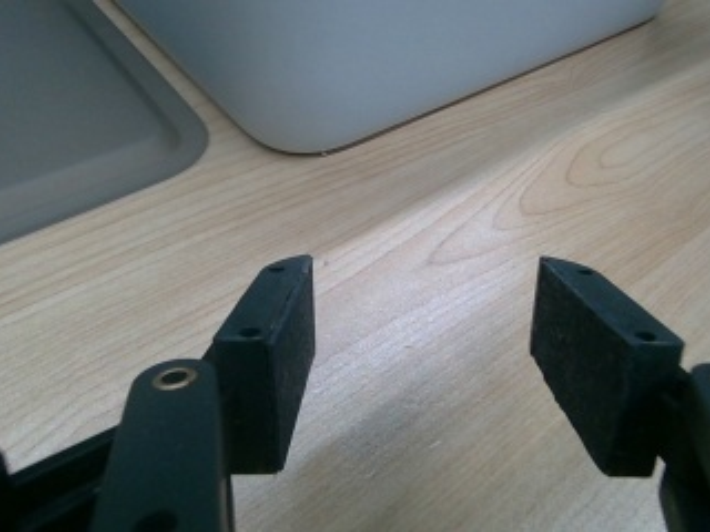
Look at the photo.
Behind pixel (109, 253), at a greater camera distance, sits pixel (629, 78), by 3.6 inches.
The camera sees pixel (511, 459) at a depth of 4.7 inches.
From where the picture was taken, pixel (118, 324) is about 5.5 inches away.
